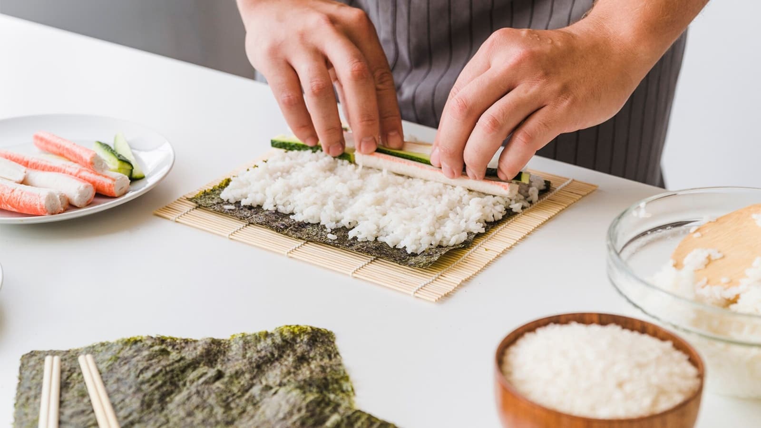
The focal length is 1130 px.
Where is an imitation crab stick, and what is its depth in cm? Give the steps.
Pixel: (69, 150)
Edge pixels: (34, 135), (107, 167)
Size in the image = sqrt((107 - 34)^2 + (167 - 135)^2) = 80 px
Physical size ≈ 6.0 cm
Depth = focal length * physical size / size in the image = 1130 * 6.0 / 80 = 84.8 cm
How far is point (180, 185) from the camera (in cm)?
86.5
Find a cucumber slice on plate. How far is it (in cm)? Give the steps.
Pixel: (128, 154)
Edge pixels: (116, 134), (140, 178)
Size in the image = sqrt((140 - 116)^2 + (178 - 134)^2) = 50 px
Physical size ≈ 3.8 cm
Depth = focal length * physical size / size in the image = 1130 * 3.8 / 50 = 85.9 cm
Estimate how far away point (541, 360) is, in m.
0.566
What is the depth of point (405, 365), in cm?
65.4
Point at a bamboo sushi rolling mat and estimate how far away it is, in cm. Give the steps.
Pixel: (382, 268)
Edge pixels: (154, 213), (586, 195)
Size in the image = sqrt((586 - 154)^2 + (213 - 195)^2) = 432 px
Physical size ≈ 29.0 cm
Depth = focal length * physical size / size in the image = 1130 * 29.0 / 432 = 75.9 cm
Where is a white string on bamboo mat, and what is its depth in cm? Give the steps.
Pixel: (484, 240)
Edge pixels: (411, 294), (570, 178)
Size in the image = sqrt((570 - 411)^2 + (294 - 178)^2) = 197 px
Physical size ≈ 13.6 cm
Depth = focal length * physical size / size in the image = 1130 * 13.6 / 197 = 78.0 cm
